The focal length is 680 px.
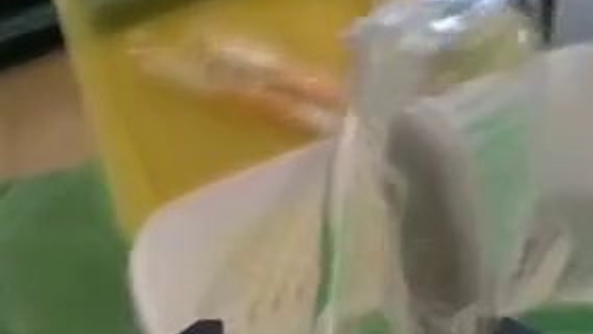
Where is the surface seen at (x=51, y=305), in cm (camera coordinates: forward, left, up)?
(30.0, 11.1, -6.3)

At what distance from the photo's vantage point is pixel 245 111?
0.376 m

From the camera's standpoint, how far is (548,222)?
0.941ft

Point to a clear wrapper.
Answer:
[420, 301]

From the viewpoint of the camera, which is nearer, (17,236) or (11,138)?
(17,236)

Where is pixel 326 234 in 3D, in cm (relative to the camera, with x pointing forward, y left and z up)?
(23.4, -1.0, -2.4)

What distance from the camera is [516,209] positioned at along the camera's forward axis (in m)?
0.282

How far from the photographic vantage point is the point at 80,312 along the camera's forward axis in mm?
297

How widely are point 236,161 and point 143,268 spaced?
14.7cm

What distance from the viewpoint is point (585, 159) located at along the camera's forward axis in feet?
0.893

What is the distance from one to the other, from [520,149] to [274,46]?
183 mm

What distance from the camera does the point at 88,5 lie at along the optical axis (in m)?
0.425

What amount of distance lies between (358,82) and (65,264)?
167 mm

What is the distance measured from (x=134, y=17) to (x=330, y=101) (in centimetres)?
15.9

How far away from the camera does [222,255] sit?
0.754 feet

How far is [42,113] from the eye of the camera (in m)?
0.406

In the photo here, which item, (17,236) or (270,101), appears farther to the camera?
(270,101)

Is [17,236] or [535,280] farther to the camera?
[17,236]
